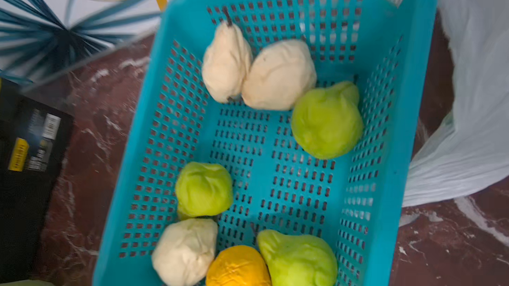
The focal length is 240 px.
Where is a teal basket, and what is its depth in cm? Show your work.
Pixel: (360, 11)
Edges: (128, 141), (403, 190)
Size in pixels = sqrt((403 - 128)^2 + (190 - 141)^2) = 279 px
True size: about 26.6 cm
Depth = focal length * true size / size in pixels = 240 * 26.6 / 279 = 22.9 cm
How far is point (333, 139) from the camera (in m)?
0.225
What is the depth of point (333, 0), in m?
0.220
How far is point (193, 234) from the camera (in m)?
0.281
